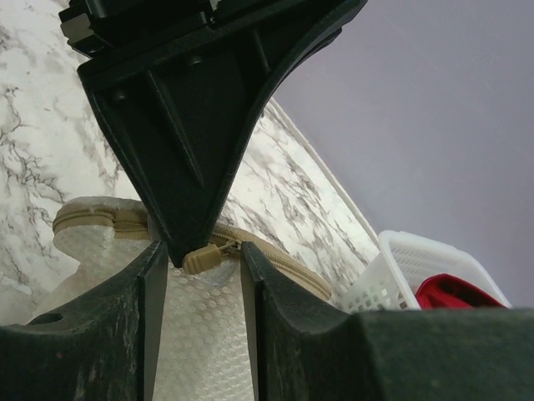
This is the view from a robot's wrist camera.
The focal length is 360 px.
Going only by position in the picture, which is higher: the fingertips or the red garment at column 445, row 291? the fingertips
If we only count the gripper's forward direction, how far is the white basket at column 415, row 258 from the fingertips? 14.9 centimeters
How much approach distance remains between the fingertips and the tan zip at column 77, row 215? 2.2 centimeters
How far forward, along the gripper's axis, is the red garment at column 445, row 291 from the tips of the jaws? 9.2 centimeters
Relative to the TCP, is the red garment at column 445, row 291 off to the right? yep
